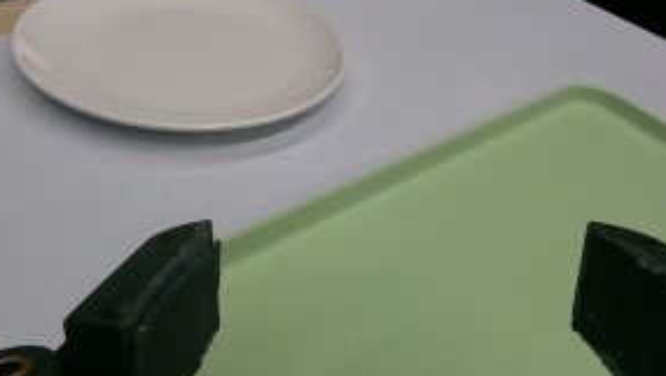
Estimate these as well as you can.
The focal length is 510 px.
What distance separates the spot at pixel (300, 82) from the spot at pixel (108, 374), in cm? 29.6 cm or so.
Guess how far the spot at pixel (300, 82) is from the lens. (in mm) The camera is 345 mm from the spot at pixel (300, 82).
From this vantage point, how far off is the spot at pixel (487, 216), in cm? 27.5 cm.
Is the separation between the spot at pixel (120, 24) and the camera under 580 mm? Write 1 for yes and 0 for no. 1
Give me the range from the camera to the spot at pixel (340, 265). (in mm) It's 234 mm away.
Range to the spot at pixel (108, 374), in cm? The depth is 6.5 cm.
